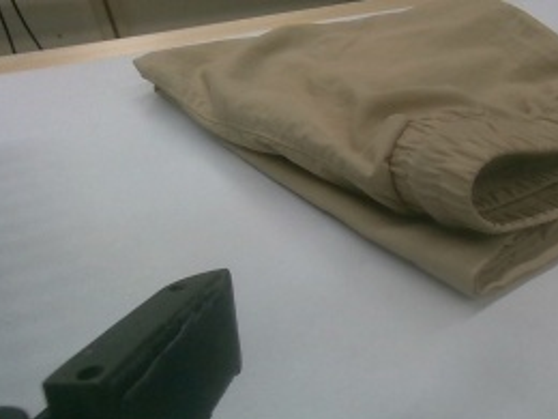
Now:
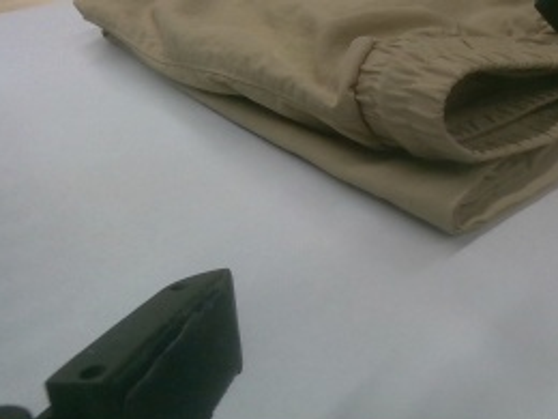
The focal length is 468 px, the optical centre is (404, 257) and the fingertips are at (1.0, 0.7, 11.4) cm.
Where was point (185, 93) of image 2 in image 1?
[228, 148]
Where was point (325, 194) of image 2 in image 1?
[353, 252]
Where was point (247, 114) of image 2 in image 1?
[285, 172]
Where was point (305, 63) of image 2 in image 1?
[342, 130]
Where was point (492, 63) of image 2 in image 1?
[515, 148]
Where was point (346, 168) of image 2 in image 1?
[375, 229]
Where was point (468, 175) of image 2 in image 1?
[489, 243]
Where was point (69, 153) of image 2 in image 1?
[119, 199]
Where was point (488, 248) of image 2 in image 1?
[505, 310]
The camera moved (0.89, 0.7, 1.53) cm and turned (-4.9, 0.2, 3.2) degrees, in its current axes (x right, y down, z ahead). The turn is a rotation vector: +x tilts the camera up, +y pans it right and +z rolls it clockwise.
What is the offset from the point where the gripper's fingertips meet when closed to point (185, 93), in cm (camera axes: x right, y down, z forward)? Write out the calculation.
Same point in image 1: (228, 148)
Lens distortion: small
With the camera's turn undone = (228, 148) rotated by (4.9, -0.2, -3.2) degrees = (215, 115)
Parallax in x = 215 − 185 = 30 px
Pixels from centre = 215 − 404 = -189 px
Depth = (focal length × move right − pixels from centre × move ahead) ÷ parallax = (468 × 0.89 − (-189) × 1.53) ÷ 30 = (416.52 − (-289.17)) ÷ 30 = 705.69 ÷ 30 = 23.5 cm
Right of the camera = (x − centre x) × depth ÷ focal length = (185 − 404) × 23.5 ÷ 468 = -11.0 cm
Down from the camera = (y − centre y) × depth ÷ focal length = (93 − 257) × 23.5 ÷ 468 = -8.2 cm
Offset = (right, down, depth) − fingertips = (-11.0, -8.2, 23.5) − (1.0, 0.7, 11.4) = (-12.0, -8.9, 12.1) cm
Would closing now pinch that exact spot? no
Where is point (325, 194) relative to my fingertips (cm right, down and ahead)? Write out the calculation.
Same point in image 1: (353, 252)
Lens distortion: small
With the camera's turn undone = (353, 252) rotated by (4.9, -0.2, -3.2) degrees = (350, 215)
Parallax in x = 350 − 325 = 25 px
Pixels from centre = 350 − 404 = -54 px
Depth = (focal length × move right − pixels from centre × move ahead) ÷ parallax = (468 × 0.89 − (-54) × 1.53) ÷ 25 = (416.52 − (-82.62)) ÷ 25 = 499.14 ÷ 25 = 20.0 cm
Right of the camera = (x − centre x) × depth ÷ focal length = (325 − 404) × 20.0 ÷ 468 = -3.4 cm
Down from the camera = (y − centre y) × depth ÷ focal length = (194 − 257) × 20.0 ÷ 468 = -2.7 cm
Offset = (right, down, depth) − fingertips = (-3.4, -2.7, 20.0) − (1.0, 0.7, 11.4) = (-4.4, -3.4, 8.6) cm
Would closing now pinch that exact spot? no
